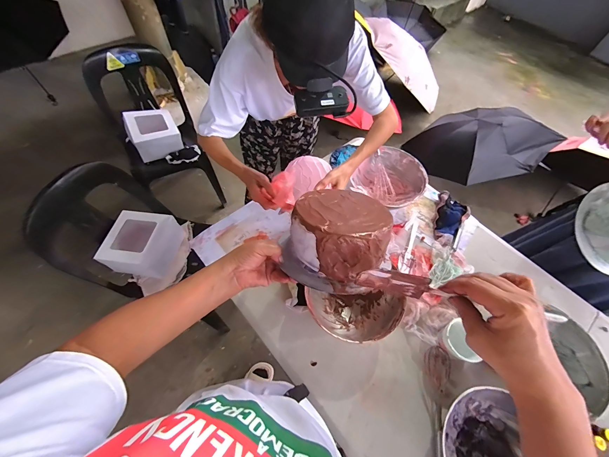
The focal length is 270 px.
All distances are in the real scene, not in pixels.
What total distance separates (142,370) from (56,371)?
1326mm

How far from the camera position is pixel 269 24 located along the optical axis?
1.649 ft

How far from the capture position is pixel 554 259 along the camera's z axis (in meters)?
0.947

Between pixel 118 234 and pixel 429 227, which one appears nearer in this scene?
pixel 429 227

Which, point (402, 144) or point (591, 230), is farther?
point (402, 144)

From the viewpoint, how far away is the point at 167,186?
1.880 meters

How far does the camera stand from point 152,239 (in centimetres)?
101.8

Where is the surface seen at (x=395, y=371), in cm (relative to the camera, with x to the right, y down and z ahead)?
(22.6, 35.5, 65.9)

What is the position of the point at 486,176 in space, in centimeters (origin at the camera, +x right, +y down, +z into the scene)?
(117.9, -33.8, 172.7)

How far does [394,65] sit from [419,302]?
6.484ft

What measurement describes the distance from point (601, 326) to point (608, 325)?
0.048 feet

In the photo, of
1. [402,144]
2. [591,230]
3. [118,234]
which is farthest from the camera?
[402,144]

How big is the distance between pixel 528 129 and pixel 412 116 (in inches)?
36.51

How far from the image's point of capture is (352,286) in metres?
0.399

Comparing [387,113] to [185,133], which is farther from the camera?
[185,133]

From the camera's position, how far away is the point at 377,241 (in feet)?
1.240

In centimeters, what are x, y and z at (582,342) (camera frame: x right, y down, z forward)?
(65.0, 26.6, 62.2)

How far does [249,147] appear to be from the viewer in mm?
1087

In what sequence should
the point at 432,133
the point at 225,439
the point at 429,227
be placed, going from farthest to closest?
the point at 432,133
the point at 429,227
the point at 225,439

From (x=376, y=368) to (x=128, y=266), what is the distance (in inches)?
36.67

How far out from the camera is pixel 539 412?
0.806 feet

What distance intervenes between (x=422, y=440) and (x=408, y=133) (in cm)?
238.0

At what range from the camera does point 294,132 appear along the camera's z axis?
1.049 m
